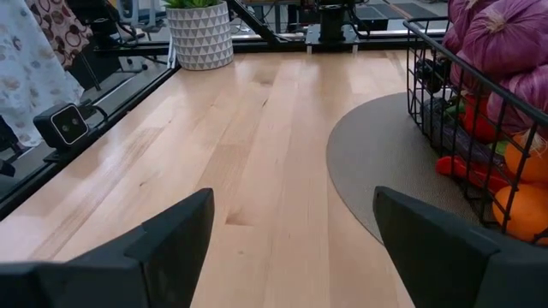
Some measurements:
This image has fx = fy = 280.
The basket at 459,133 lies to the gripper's right.
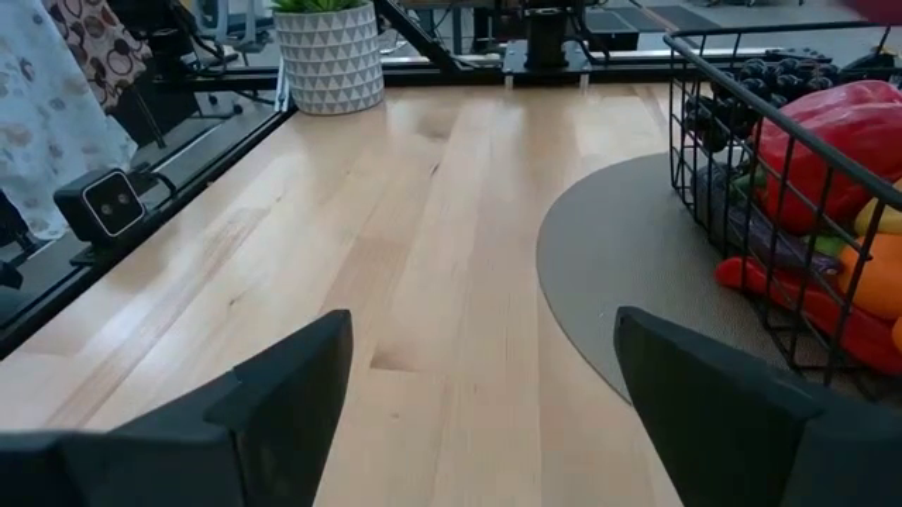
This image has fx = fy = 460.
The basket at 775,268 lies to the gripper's right.
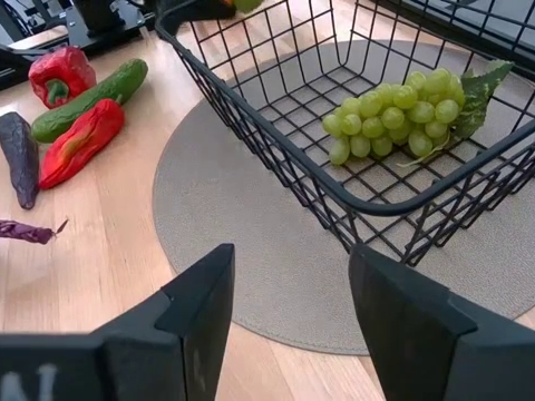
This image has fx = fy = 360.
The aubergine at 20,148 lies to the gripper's left.
